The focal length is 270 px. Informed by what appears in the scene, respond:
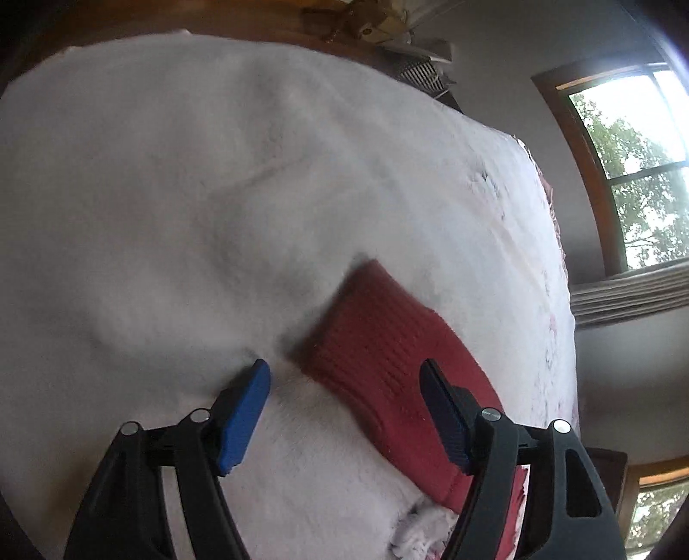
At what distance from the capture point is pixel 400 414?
5.45 inches

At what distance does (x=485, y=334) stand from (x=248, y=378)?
9.69 inches

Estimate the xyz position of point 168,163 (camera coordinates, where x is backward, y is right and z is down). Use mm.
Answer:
(-85, -76, -56)

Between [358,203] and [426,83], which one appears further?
[426,83]

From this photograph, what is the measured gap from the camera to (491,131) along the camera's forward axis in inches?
20.26

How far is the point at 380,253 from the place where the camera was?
158 mm

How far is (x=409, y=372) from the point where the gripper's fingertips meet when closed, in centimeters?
4.2

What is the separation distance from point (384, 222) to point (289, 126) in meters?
0.09

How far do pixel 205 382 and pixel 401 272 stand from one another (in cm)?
13.1

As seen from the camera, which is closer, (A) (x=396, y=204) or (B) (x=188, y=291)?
(B) (x=188, y=291)

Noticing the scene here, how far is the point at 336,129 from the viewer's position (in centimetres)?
15.4

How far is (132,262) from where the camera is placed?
0.246 ft

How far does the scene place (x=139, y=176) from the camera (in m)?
0.08

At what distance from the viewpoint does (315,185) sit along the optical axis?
5.27 inches

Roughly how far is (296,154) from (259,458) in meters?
0.15

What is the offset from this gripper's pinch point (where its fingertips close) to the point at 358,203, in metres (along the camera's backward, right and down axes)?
(-0.023, 0.009, -0.089)

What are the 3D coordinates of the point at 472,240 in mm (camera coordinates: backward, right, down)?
(-262, 141, -58)

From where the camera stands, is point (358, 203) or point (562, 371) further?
point (562, 371)

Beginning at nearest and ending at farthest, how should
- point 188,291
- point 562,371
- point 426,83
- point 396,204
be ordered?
point 188,291
point 396,204
point 562,371
point 426,83

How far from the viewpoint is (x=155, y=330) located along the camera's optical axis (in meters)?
0.08

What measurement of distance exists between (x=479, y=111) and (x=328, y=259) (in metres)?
1.91

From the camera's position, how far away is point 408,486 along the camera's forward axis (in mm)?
148

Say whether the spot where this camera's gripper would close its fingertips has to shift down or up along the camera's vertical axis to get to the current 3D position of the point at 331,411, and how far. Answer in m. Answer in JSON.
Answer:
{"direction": "down", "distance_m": 0.024}

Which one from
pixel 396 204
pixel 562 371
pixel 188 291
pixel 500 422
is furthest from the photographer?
pixel 562 371

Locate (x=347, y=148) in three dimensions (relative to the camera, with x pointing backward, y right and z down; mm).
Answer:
(-157, 2, -95)

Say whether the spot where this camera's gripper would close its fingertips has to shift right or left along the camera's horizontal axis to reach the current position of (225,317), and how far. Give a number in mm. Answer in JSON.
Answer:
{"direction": "left", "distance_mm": 47}

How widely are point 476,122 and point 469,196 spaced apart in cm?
33.2
